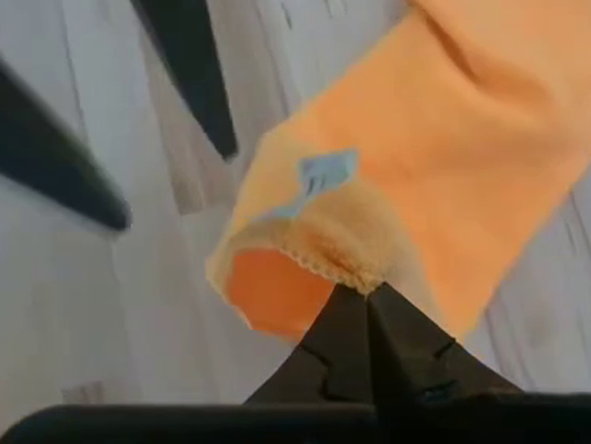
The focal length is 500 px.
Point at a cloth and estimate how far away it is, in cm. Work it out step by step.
Pixel: (473, 110)
Edges: (346, 75), (546, 219)
Apparent span = sqrt((546 - 346)^2 + (219 - 75)^2) = 246 px
True span ≈ 14.6 cm
Depth = focal length * true span / apparent span = 500 * 14.6 / 246 = 29.7 cm
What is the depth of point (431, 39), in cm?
30.3
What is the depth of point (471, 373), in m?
0.066
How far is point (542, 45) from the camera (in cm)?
29.9
